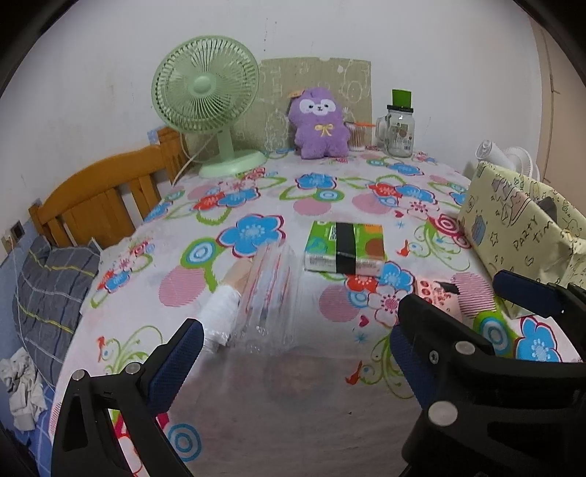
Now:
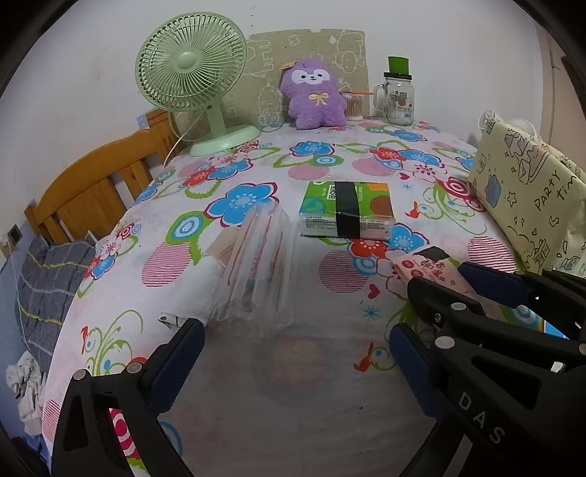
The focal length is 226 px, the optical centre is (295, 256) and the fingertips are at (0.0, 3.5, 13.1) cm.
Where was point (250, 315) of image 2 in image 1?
[264, 337]
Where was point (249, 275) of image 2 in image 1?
[263, 304]
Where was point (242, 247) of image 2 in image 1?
[257, 279]
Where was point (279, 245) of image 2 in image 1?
[287, 278]
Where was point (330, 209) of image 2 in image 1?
[331, 249]
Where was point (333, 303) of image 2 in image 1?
[329, 329]
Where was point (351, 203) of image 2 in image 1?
[349, 244]
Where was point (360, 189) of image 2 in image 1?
[358, 231]
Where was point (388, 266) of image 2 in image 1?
[378, 300]
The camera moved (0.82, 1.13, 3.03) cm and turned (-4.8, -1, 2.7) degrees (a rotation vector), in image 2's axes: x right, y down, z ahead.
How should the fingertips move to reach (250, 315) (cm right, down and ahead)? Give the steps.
Same point in image 1: (264, 337)
Lens distortion: small
With the camera's turn undone = (264, 337) rotated by (4.8, 1, -2.7) degrees = (272, 317)
Disparity in x = 272 - 250 = 22 px
Pixels from centre = 272 - 295 = -23 px
Depth = (focal length * move right - pixels from centre * move ahead) / disparity = (226 * 0.82 - (-23) * 3.03) / 22 = (185.32 - (-69.69)) / 22 = 255.01 / 22 = 11.6 cm
Right of the camera = (x - centre x) * depth / focal length = (250 - 295) * 11.6 / 226 = -2.3 cm
Down from the camera = (y - centre y) * depth / focal length = (315 - 256) * 11.6 / 226 = 3.0 cm
Offset = (right, down, depth) - fingertips = (-2.3, 3.0, 11.6) - (0.0, 3.5, 13.1) = (-2.3, -0.5, -1.5) cm
Between the fingers? maybe
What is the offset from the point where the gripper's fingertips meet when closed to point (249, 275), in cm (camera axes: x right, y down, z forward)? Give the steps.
Same point in image 1: (263, 304)
Lens distortion: small
With the camera's turn undone = (263, 304) rotated by (4.8, 1, -2.7) degrees = (269, 286)
Disparity in x = 269 - 249 = 20 px
Pixels from centre = 269 - 295 = -26 px
Depth = (focal length * move right - pixels from centre * move ahead) / disparity = (226 * 0.82 - (-26) * 3.03) / 20 = (185.32 - (-78.78)) / 20 = 264.1 / 20 = 13.2 cm
Right of the camera = (x - centre x) * depth / focal length = (249 - 295) * 13.2 / 226 = -2.7 cm
Down from the camera = (y - centre y) * depth / focal length = (275 - 256) * 13.2 / 226 = 1.1 cm
Offset = (right, down, depth) - fingertips = (-2.7, 1.1, 13.2) - (0.0, 3.5, 13.1) = (-2.7, -2.4, 0.1) cm
Between the fingers? no
